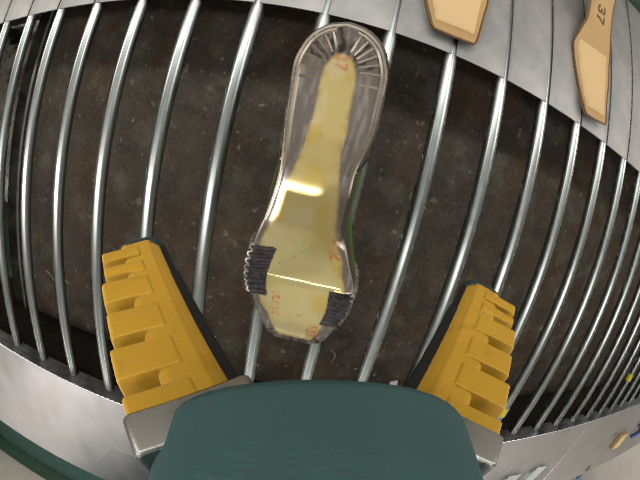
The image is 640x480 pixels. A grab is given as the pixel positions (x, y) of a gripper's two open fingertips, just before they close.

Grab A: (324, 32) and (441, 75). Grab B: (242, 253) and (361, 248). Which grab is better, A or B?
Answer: B

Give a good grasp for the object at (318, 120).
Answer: [[249, 203], [363, 212]]

